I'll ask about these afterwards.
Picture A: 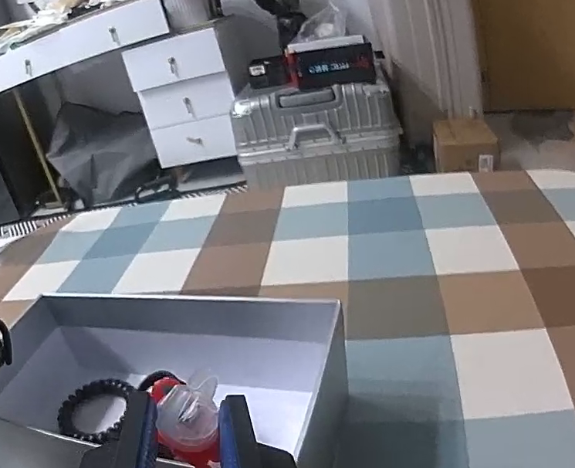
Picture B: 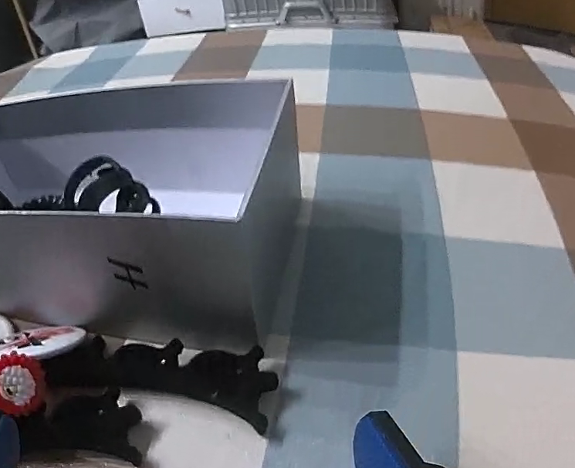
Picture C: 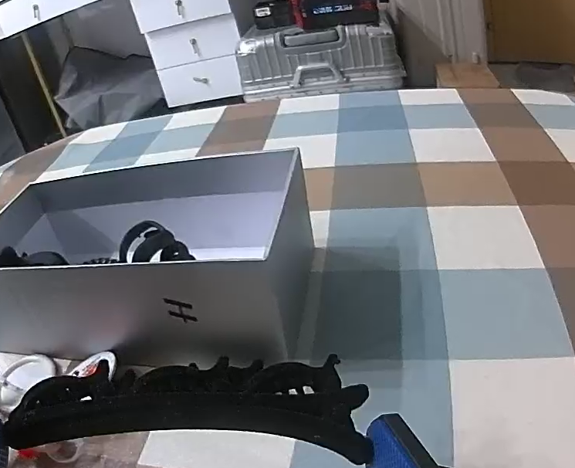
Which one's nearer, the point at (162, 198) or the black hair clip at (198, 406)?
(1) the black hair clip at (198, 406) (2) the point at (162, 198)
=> (1)
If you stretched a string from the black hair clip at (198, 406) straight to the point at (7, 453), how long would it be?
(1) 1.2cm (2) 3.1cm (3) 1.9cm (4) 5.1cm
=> (4)
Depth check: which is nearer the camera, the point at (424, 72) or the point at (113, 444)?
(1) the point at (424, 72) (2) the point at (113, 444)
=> (2)
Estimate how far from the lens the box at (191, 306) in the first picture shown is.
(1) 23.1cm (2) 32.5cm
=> (1)
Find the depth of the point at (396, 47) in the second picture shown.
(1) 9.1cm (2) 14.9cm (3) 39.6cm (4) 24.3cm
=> (3)
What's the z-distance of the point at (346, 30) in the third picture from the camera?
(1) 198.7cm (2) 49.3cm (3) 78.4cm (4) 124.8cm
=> (4)
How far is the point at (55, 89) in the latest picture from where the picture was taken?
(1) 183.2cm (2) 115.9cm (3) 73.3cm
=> (1)
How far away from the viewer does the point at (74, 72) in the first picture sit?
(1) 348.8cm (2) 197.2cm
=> (2)
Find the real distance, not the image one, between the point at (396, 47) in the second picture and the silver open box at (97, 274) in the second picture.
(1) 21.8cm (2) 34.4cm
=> (2)
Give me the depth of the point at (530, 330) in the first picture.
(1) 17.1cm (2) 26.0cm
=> (2)
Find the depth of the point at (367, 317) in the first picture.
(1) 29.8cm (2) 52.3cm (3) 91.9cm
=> (1)
